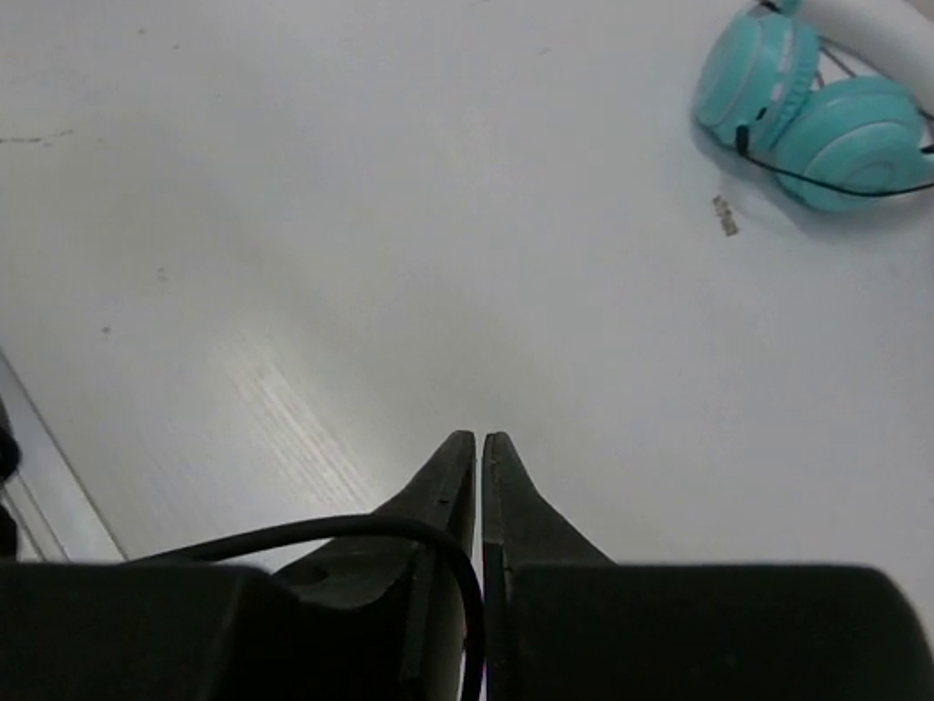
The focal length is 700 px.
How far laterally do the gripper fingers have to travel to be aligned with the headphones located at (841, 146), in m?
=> 0.200 meters to the right
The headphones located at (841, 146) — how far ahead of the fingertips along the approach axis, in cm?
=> 27.4 centimeters
